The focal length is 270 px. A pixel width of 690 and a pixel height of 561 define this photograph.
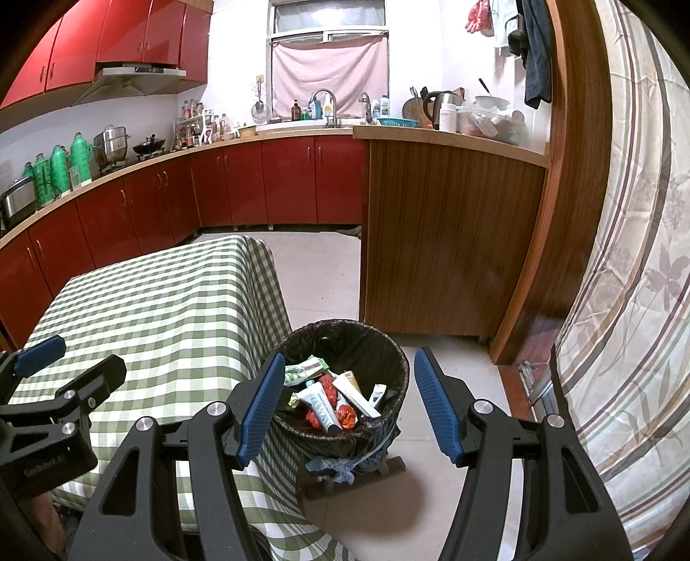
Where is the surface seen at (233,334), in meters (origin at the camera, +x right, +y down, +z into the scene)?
(-0.134, 0.050, 0.282)

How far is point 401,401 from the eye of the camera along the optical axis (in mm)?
326

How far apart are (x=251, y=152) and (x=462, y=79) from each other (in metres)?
1.545

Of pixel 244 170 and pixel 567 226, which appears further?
pixel 244 170

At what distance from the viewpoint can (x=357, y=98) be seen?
1832 millimetres

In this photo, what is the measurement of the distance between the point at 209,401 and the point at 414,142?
69.6cm

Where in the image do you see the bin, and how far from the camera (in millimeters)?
[390, 345], 414 millimeters

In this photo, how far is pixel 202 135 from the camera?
1790mm

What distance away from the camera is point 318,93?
71.10 inches

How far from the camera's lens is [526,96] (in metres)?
0.440

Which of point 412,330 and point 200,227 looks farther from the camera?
point 200,227

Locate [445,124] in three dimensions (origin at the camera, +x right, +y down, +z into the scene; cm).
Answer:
(29.1, -50.2, 64.9)

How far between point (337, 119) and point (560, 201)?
1961mm

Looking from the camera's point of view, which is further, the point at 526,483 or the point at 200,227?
the point at 200,227

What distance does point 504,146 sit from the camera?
0.543 m

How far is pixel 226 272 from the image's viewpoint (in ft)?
1.261

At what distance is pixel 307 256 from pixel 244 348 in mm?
1385

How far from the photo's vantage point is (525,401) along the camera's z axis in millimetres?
752
